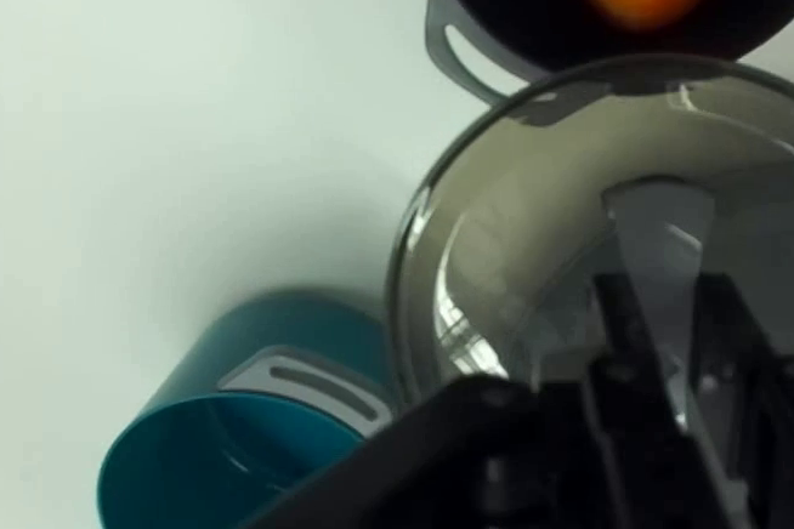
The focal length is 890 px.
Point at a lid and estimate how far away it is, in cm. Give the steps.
Pixel: (664, 168)
Opposite edges: (661, 56), (663, 357)
Apparent size = √((663 − 661)² + (357 − 56)²) = 301 px
Actual size ≈ 5.8 cm
Distance from the camera = focal length × actual size / apparent size = 890 × 5.8 / 301 = 17.1 cm
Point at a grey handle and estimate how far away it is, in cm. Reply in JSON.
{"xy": [443, 7], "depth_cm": 24.1}
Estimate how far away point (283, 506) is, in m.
0.100
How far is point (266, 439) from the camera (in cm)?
40.2
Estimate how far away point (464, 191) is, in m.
0.180
